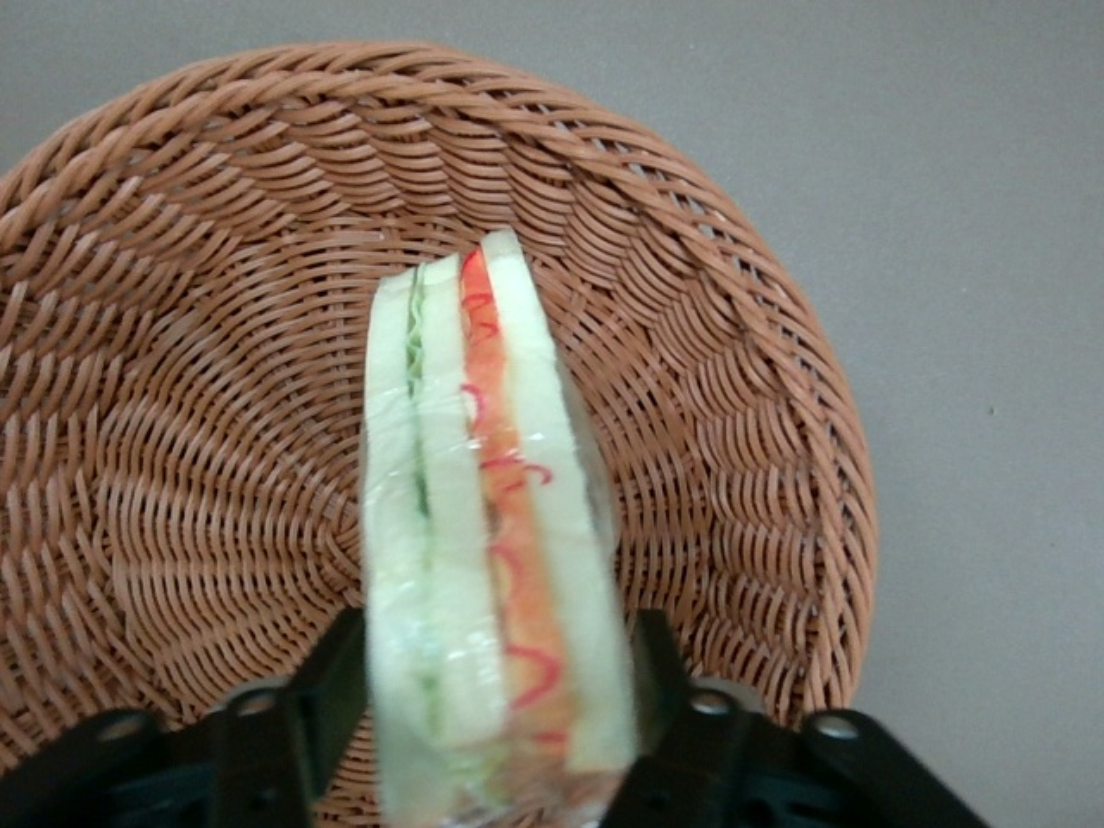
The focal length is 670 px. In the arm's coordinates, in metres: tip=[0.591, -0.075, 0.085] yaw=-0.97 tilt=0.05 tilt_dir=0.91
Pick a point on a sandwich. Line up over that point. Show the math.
Sandwich: pixel (489, 551)
Going straight down, the gripper lands at: (507, 637)
Gap right in the picture ~ 0.000 m
Gap up in the picture ~ 0.029 m
Picture right, in the arm's axes = (cos(yaw), sin(yaw)) = (cos(-0.97), sin(-0.97)) = (0.565, -0.825)
Picture up, in the arm's axes = (-sin(yaw), cos(yaw)) = (0.825, 0.565)
Move = gap right * picture right + gap up * picture up = 0.000 * (0.565, -0.825) + 0.029 * (0.825, 0.565) = (0.024, 0.016) m
Target = tip + move = (0.591, -0.075) + (0.024, 0.016) = (0.615, -0.059) m
Distance to move = sqrt(0.024**2 + 0.016**2) = 0.029 m
Lined up already (within 0.02 m)? 0.029 >= 0.02, so no
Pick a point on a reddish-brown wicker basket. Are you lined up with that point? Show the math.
Reddish-brown wicker basket: pixel (154, 345)
Going straight down, the gripper lands at: (507, 637)
Gap right in the picture ~ -0.125 m
Gap up in the picture ~ 0.072 m
Picture right, in the arm's axes = (cos(yaw), sin(yaw)) = (cos(-0.97), sin(-0.97)) = (0.565, -0.825)
Picture up, in the arm's axes = (-sin(yaw), cos(yaw)) = (0.825, 0.565)
Move = gap right * picture right + gap up * picture up = -0.125 * (0.565, -0.825) + 0.072 * (0.825, 0.565) = (-0.011, 0.144) m
Target = tip + move = (0.591, -0.075) + (-0.011, 0.144) = (0.580, 0.069) m
Distance to move = sqrt((-0.011)**2 + 0.144**2) = 0.144 m
Lined up (within 0.02 m)? 0.144 >= 0.02, so no
